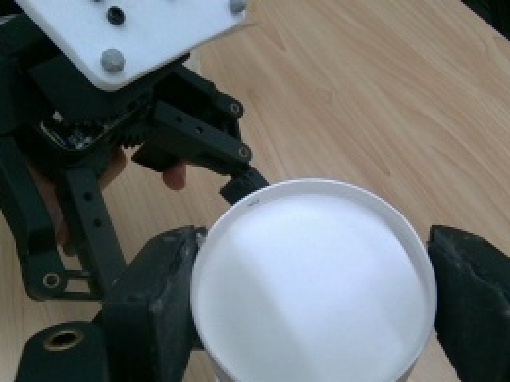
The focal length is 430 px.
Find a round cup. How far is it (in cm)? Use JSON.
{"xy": [314, 290], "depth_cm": 8.9}
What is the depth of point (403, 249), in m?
0.09
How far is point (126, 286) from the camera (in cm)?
7.2
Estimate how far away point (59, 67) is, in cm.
14.3
